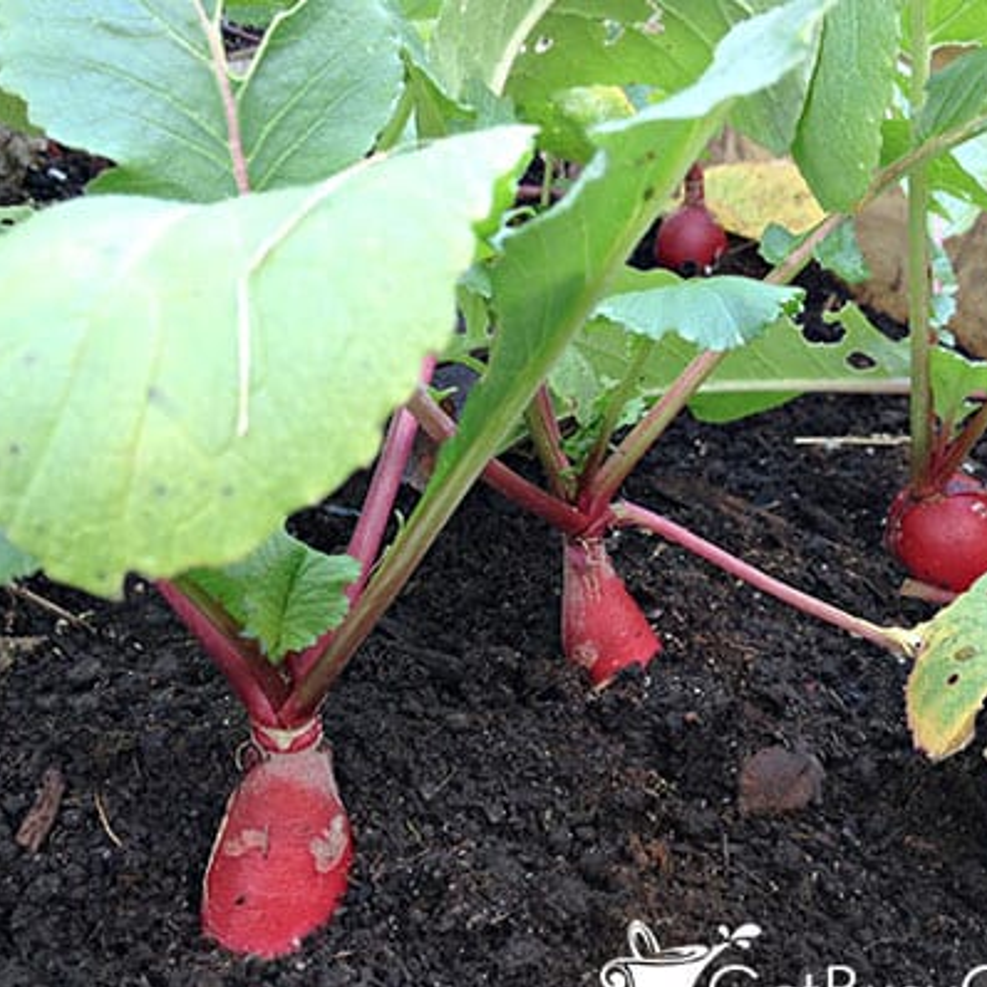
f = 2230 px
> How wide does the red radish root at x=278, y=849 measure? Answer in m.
Approximately 0.028 metres.
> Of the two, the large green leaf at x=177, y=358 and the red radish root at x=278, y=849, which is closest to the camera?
Closer: the large green leaf
